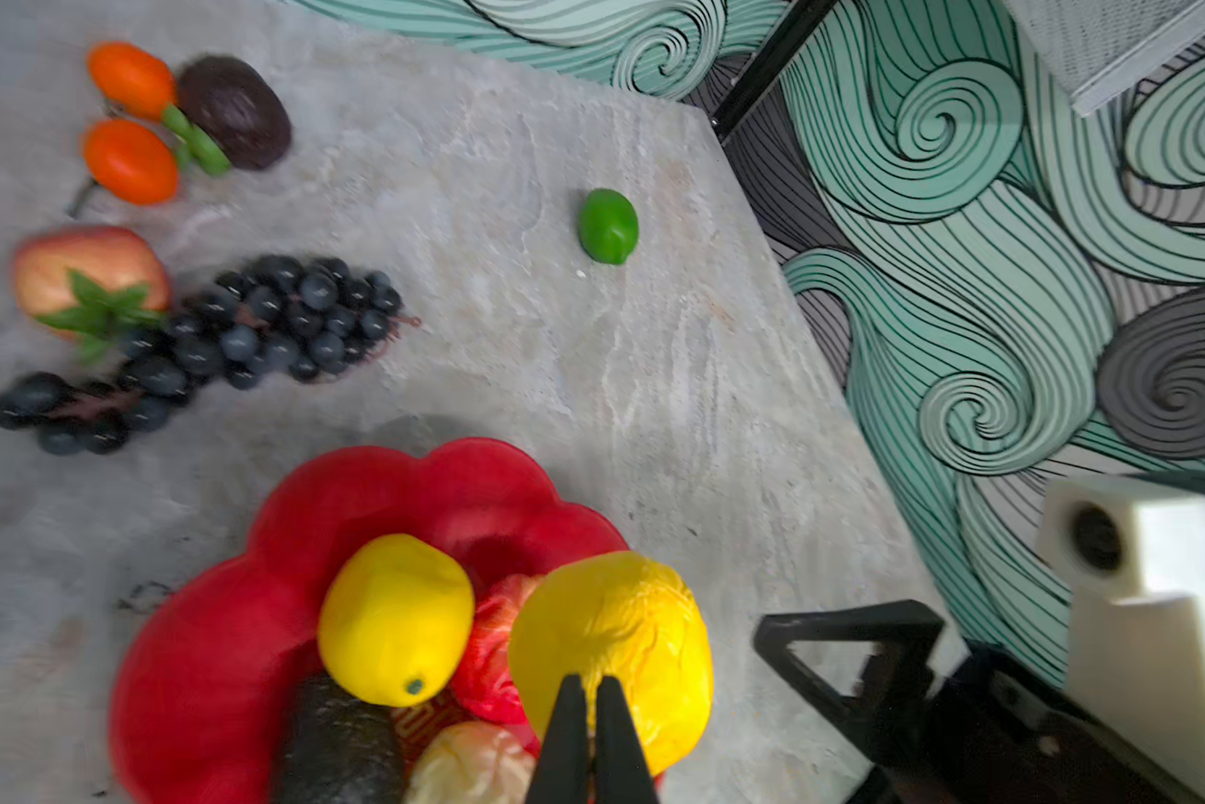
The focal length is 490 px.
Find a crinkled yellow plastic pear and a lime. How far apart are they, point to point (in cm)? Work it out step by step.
Crinkled yellow plastic pear: pixel (614, 632), depth ≈ 11.6 cm
Lime: pixel (609, 225), depth ≈ 43.7 cm
Gap in the image plane ≈ 20.9 cm
Depth gap = 43.7 − 11.6 = 32.1 cm
Distance = √(gap in the image plane² + depth gap²) = √(20.9² + 32.1²) = 38.3 cm
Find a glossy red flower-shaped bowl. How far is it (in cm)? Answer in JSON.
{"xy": [200, 649], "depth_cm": 20.7}
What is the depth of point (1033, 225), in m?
0.48
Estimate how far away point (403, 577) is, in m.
0.22
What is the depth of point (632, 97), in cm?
60.9
